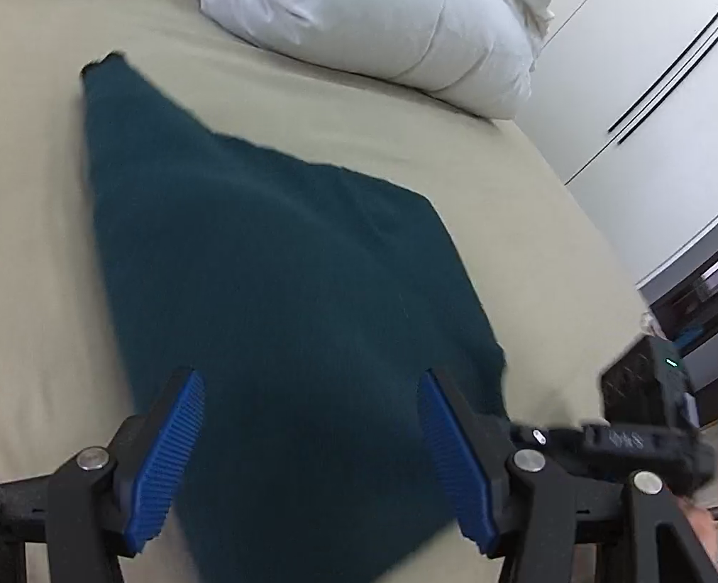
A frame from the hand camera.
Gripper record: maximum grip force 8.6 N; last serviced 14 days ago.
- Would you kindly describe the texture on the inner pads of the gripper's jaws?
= The inner pads have a ribbed texture of fine parallel ridges.
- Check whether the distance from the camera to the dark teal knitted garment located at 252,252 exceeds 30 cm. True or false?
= false
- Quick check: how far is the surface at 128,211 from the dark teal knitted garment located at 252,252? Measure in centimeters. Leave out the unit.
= 6.3
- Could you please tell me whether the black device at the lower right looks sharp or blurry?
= The black device at the lower right looks blurry.
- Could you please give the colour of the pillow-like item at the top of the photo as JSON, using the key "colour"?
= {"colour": "white"}
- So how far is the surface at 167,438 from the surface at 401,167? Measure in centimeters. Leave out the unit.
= 40.9
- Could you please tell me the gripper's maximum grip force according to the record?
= According to the record, the gripper's maximum grip force is 8.6 N.
